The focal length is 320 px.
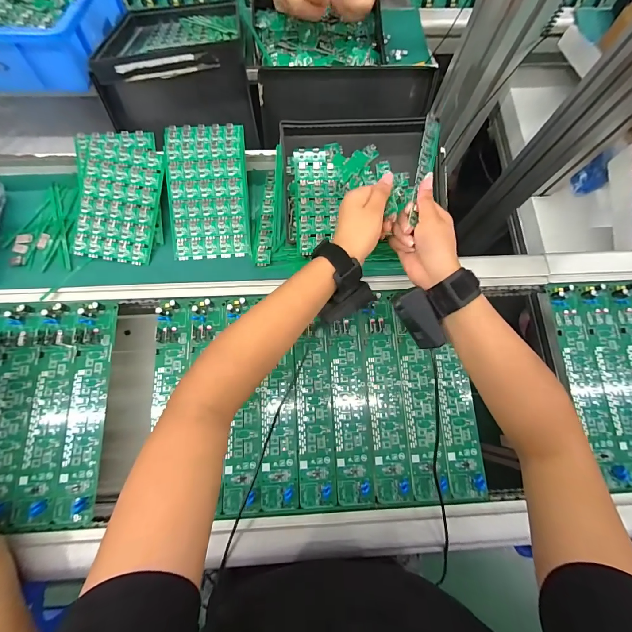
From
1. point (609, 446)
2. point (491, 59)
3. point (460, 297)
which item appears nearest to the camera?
point (460, 297)

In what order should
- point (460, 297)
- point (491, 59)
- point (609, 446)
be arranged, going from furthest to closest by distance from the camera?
point (609, 446)
point (491, 59)
point (460, 297)

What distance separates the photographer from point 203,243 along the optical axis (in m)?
0.472

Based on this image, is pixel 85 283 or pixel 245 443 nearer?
pixel 245 443

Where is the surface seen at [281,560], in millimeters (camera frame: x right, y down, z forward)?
(-41, 291, 384)

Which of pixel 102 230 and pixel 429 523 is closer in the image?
pixel 429 523

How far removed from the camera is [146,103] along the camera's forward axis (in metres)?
0.517

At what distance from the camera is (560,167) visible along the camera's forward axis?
0.595 m

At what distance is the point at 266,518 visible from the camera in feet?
1.309

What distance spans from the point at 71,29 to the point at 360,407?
63.6cm

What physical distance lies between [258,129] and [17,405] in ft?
1.743

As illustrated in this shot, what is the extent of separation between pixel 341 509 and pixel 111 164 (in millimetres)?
568

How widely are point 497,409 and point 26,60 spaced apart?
0.728 meters

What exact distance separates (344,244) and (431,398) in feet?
0.808

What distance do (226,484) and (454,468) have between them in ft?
0.966

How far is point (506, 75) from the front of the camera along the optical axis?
1.308 ft

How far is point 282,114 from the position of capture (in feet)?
1.767

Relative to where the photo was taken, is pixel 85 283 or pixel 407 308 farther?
pixel 85 283

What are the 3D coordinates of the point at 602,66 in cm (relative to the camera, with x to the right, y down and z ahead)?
(46.1, -40.2, 51.9)

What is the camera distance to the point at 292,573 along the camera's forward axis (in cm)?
51.8

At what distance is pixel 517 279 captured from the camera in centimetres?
49.3

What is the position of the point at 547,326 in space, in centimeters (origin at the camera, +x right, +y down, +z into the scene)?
(34.4, 1.6, 48.0)

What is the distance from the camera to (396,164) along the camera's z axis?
48.1cm
